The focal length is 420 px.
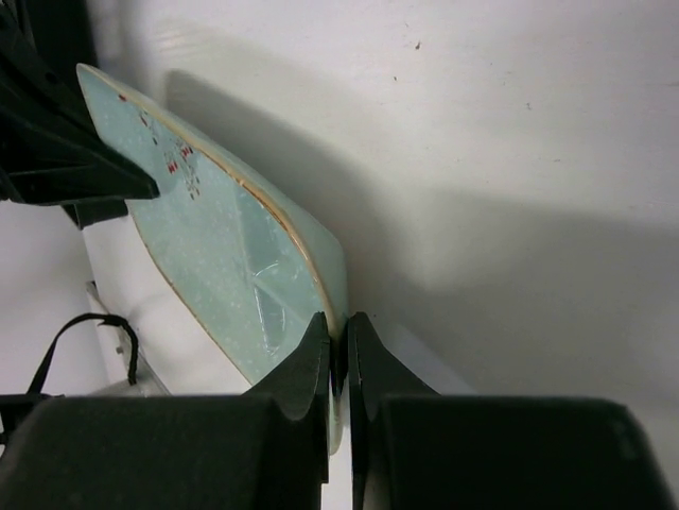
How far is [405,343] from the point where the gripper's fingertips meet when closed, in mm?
25

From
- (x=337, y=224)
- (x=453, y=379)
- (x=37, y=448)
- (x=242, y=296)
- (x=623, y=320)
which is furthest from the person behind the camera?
(x=242, y=296)

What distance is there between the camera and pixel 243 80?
0.608 ft

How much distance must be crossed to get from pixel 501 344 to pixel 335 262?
0.199 ft

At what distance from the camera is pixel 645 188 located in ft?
0.271

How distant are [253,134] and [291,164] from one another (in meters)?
0.032

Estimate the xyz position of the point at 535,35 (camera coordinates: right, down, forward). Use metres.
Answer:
(0.041, -0.049, 0.090)

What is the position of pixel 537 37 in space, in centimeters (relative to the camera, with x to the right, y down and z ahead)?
(4.1, -4.8, 9.0)

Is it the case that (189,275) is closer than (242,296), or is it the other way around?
(242,296)

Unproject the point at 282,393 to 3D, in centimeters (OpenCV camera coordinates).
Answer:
(-1.2, 2.5, 7.8)

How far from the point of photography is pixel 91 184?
0.836ft

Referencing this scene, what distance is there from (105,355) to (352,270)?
78.6cm

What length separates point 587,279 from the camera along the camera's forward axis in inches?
3.75

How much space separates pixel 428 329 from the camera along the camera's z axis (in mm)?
138

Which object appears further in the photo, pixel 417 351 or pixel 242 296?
pixel 242 296

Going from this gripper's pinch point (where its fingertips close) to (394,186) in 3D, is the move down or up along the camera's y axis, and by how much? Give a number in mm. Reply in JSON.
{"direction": "up", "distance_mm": 45}

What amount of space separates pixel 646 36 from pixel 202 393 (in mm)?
380

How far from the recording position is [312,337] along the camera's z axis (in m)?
0.115

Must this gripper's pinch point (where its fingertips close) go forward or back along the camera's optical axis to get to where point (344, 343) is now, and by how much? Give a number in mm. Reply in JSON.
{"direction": "back", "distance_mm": 39}

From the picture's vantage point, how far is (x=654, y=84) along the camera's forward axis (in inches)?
3.04

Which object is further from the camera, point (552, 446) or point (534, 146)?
point (534, 146)

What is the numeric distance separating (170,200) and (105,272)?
41.8 cm

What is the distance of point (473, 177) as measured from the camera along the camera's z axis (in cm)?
11.1

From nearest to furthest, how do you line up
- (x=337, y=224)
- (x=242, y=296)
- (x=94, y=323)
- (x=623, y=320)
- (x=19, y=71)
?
1. (x=623, y=320)
2. (x=337, y=224)
3. (x=242, y=296)
4. (x=19, y=71)
5. (x=94, y=323)

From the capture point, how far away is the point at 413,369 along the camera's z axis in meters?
0.149

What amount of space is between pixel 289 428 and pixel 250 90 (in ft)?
0.564

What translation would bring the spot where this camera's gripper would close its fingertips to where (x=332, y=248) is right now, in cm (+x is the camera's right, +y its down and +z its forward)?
(-0.2, -2.6, 0.1)
